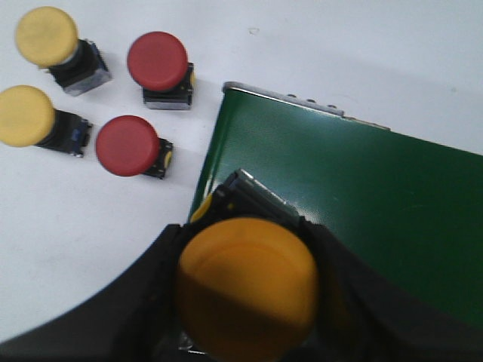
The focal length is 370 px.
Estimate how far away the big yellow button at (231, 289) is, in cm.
9.6
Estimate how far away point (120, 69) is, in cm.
30.6
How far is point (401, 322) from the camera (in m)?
0.07
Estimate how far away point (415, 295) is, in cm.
23.3
